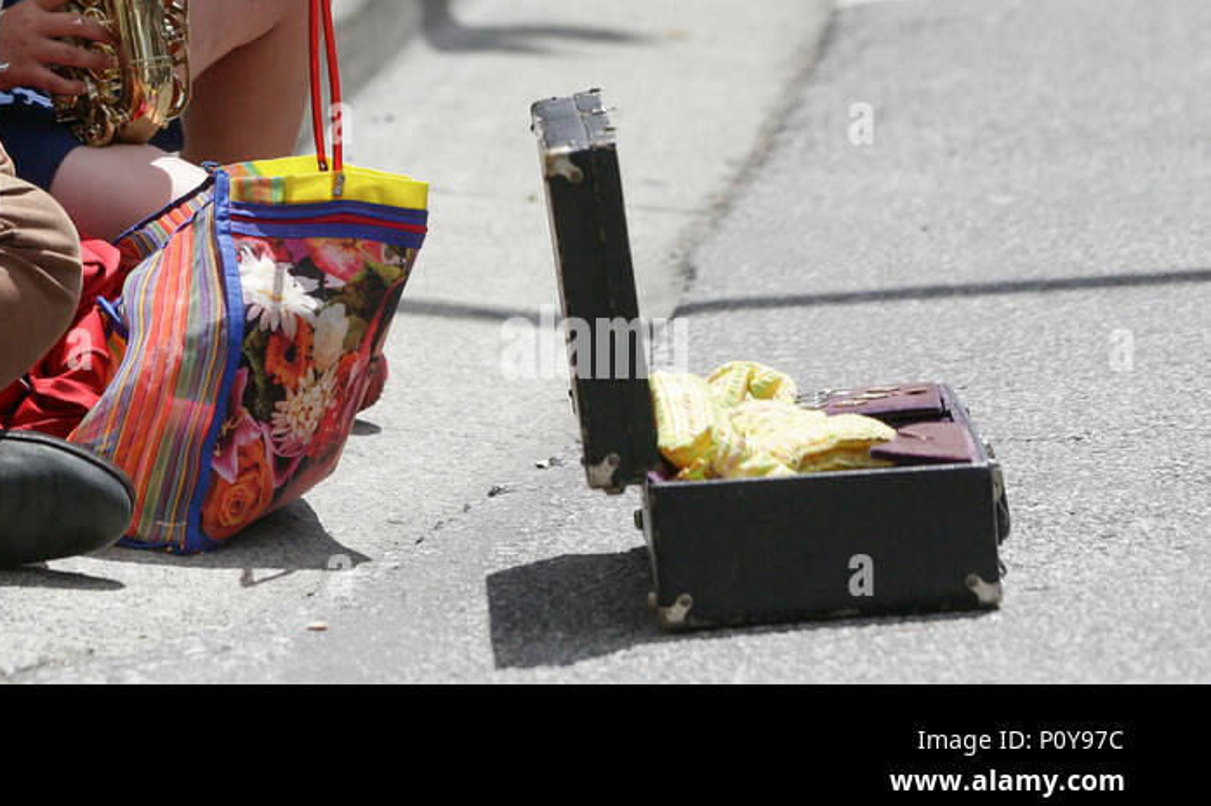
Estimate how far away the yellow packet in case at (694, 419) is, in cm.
614.1
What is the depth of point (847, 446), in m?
6.11
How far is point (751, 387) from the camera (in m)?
6.54
